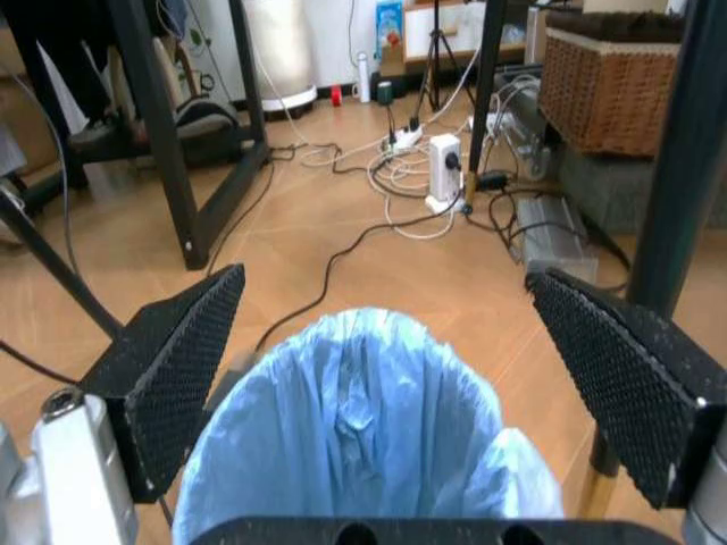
Check whether the distance from the camera to point (309, 214) is below 22 inches. (Y/N)
N
Check whether the distance from the camera to point (329, 477) is below 7 inches. (Y/N)
N
Check whether the distance from the camera to point (354, 118) is below 100 inches. (Y/N)
Y
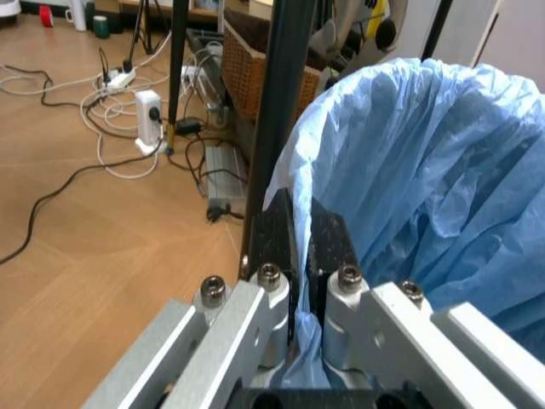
Check whether the distance from the camera to point (56, 184) is below 22 inches. (Y/N)
N
Check whether the distance from the camera to point (460, 169) is below 3 inches. (Y/N)
N
Check whether the distance from the camera to point (39, 390) is below 8 inches. (Y/N)
N
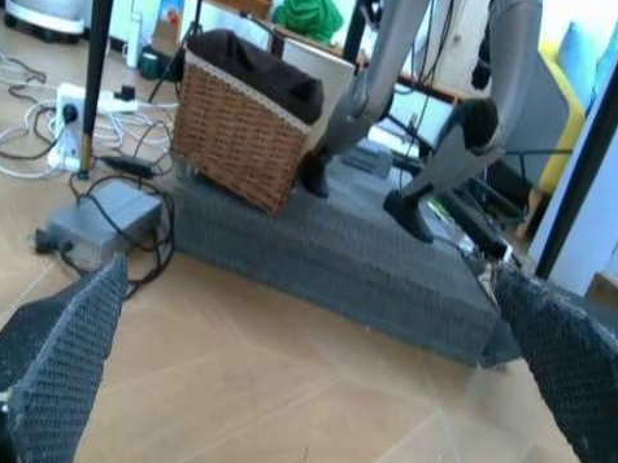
Check whether the distance from the camera to point (325, 149) is below 40 inches. (Y/N)
N
Check whether the distance from the camera to point (495, 116) is below 54 inches. (Y/N)
Y
Check whether the distance from the camera to point (81, 117) is below 65 inches. (Y/N)
Y
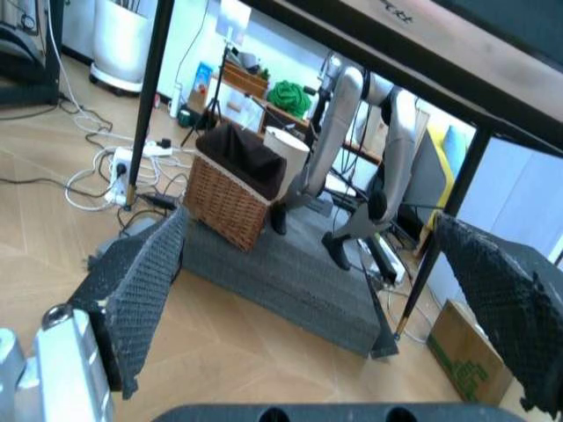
Check whether the distance from the camera to point (67, 207) is below 60 inches. (Y/N)
Y
Check whether the distance from the camera to point (389, 183) is below 21 inches. (Y/N)
N
Check whether the distance from the camera to point (337, 399) is below 20 inches. (Y/N)
N
